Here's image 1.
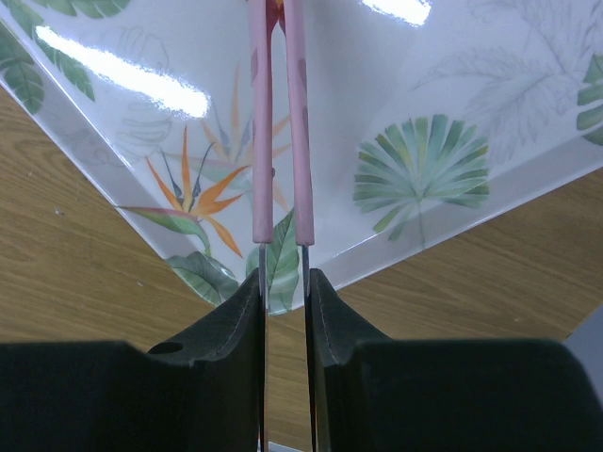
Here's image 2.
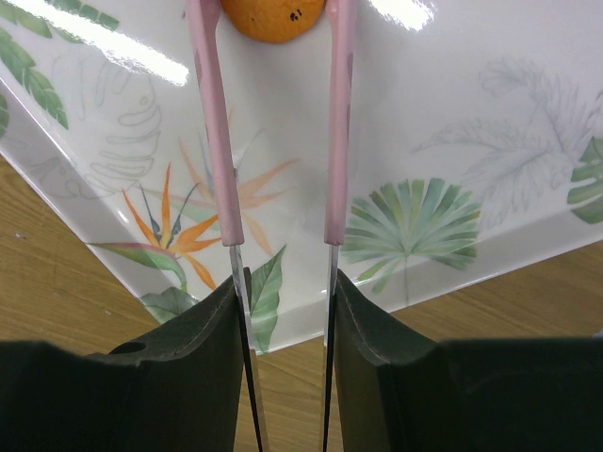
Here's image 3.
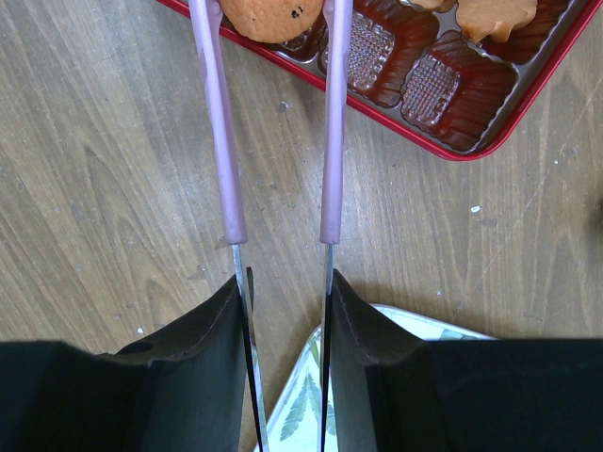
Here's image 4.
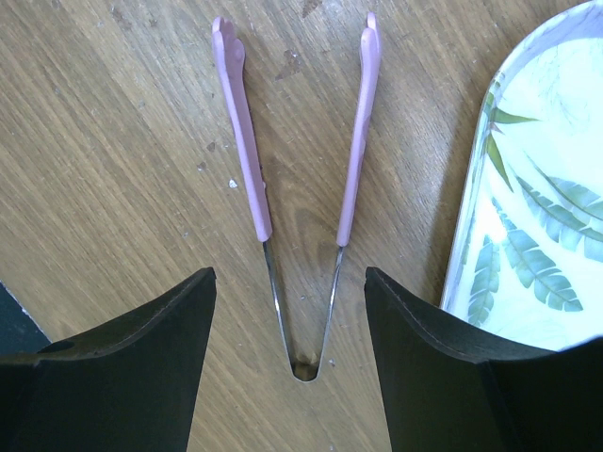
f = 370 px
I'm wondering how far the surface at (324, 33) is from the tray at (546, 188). 12.3 centimeters
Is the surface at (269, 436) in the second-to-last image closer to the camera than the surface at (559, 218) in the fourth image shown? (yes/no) no
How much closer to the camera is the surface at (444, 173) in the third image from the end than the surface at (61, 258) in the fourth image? 4.3 centimeters
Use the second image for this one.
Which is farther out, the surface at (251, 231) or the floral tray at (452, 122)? the surface at (251, 231)
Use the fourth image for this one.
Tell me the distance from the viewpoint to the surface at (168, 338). 9.9 centimeters
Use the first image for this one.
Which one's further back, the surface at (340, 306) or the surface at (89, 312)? the surface at (89, 312)
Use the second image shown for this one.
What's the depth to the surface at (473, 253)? 19.1 centimeters
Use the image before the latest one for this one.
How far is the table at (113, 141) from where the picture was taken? 21.1 centimeters
